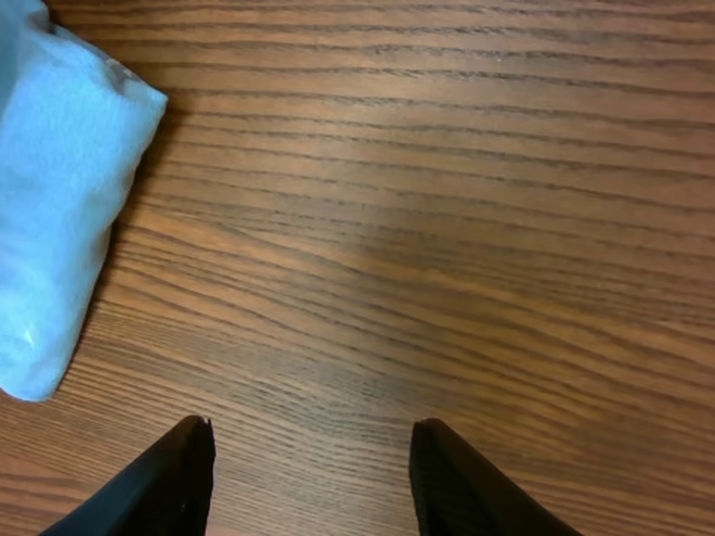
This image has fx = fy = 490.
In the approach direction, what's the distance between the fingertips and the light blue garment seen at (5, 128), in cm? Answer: 11.5 cm.
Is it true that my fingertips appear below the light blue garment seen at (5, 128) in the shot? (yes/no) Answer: Yes.
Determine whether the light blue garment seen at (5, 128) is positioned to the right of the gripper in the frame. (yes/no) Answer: No.
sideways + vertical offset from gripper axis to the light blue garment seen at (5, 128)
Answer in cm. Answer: 11.7 cm to the left, 4.3 cm up.
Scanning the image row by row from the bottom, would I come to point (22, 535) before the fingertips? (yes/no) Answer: Yes.
